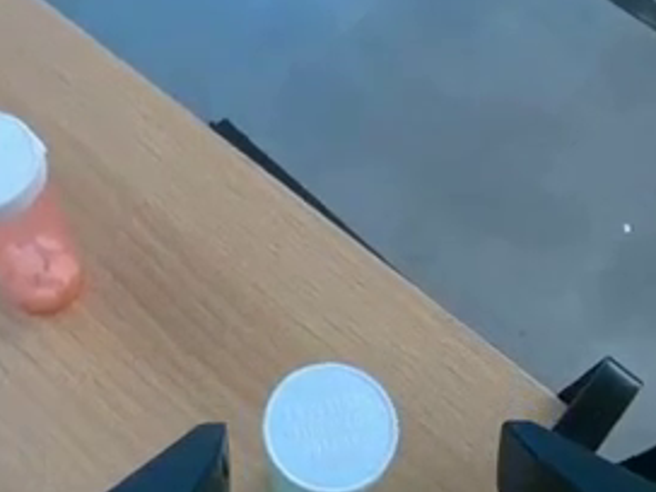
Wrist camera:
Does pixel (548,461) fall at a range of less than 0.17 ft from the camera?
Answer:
No.
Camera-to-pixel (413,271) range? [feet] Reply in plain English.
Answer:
4.5 ft from the camera.
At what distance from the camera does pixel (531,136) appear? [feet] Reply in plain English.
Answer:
That's 5.0 ft.
